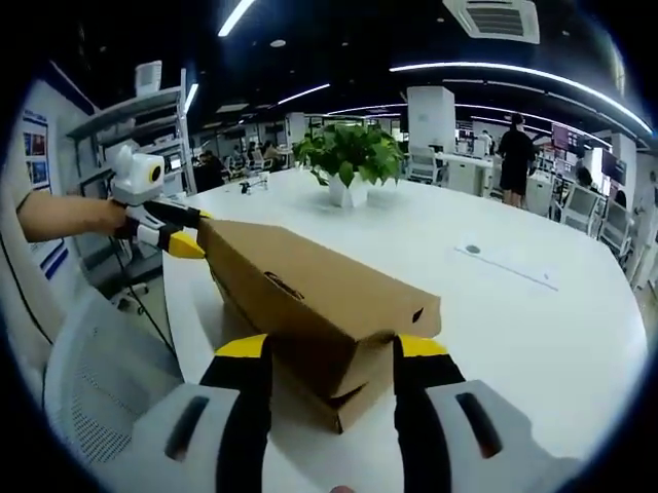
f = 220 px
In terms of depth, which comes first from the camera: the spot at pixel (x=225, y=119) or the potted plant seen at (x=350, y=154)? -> The potted plant seen at (x=350, y=154)
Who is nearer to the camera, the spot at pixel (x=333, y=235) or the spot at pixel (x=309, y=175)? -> The spot at pixel (x=333, y=235)
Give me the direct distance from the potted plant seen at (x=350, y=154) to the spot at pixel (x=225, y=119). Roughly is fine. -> 22 feet
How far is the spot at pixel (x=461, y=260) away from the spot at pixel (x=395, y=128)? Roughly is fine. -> 20 feet
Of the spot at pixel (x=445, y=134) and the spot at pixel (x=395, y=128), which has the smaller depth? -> The spot at pixel (x=445, y=134)
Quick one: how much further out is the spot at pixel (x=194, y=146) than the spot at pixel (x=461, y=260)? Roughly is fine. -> 16 feet
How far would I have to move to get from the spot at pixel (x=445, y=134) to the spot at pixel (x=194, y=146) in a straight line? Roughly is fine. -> 23 feet
